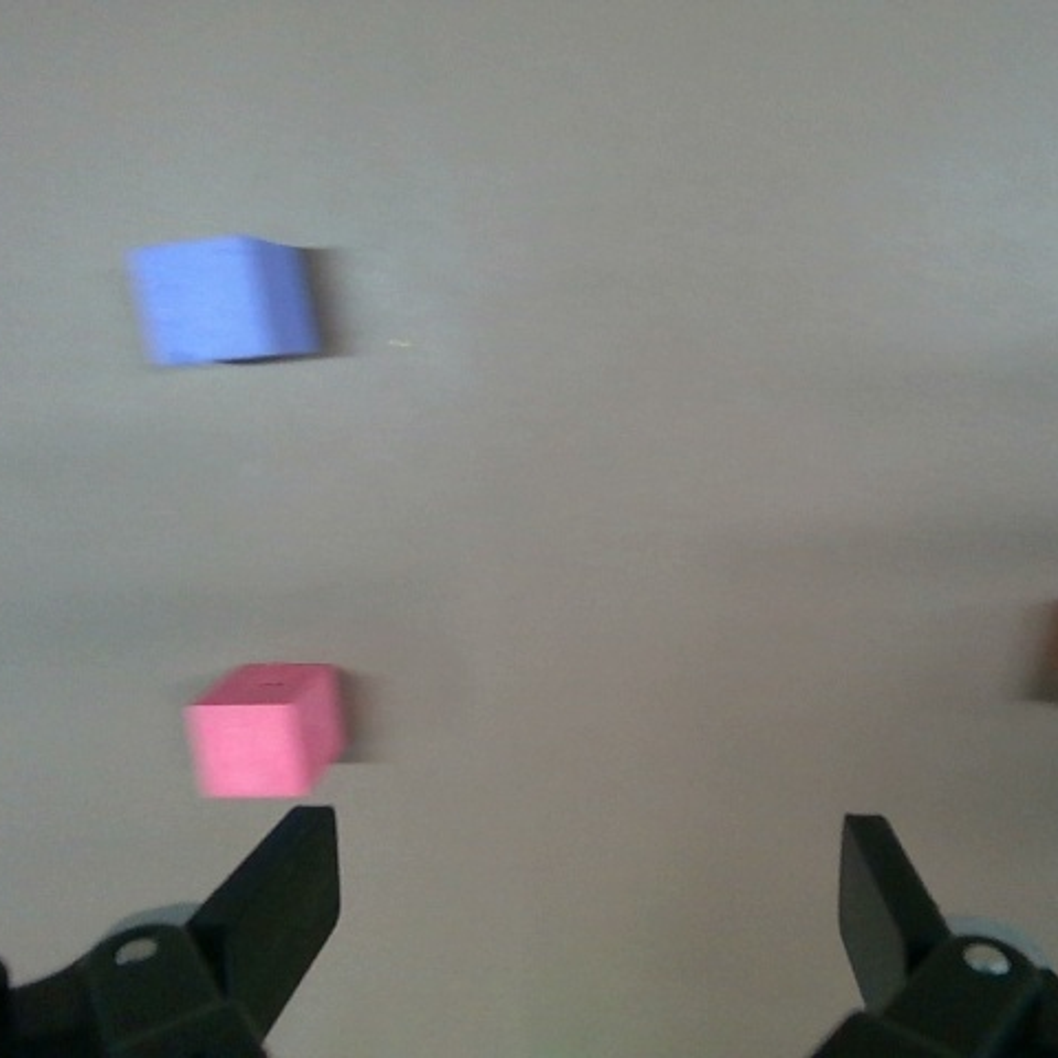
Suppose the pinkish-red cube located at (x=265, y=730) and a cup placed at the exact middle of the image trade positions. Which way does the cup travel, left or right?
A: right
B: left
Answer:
B
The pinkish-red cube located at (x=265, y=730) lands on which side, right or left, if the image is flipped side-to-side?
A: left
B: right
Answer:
B
